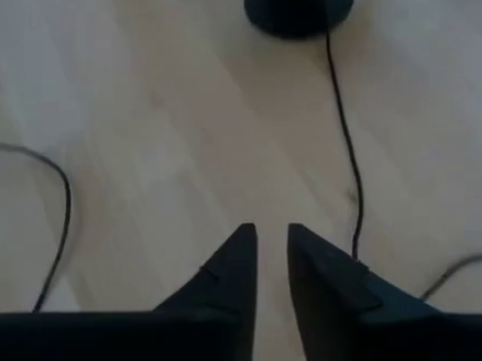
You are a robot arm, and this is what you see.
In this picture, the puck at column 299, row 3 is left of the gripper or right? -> right
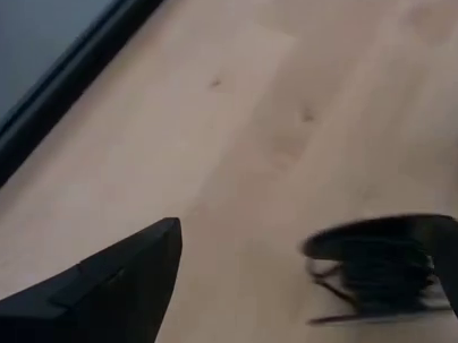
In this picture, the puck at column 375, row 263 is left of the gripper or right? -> right
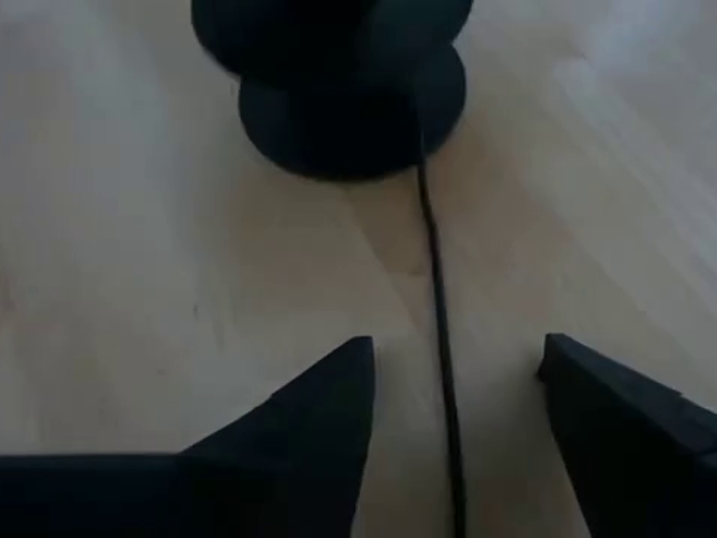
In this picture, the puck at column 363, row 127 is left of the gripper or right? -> left
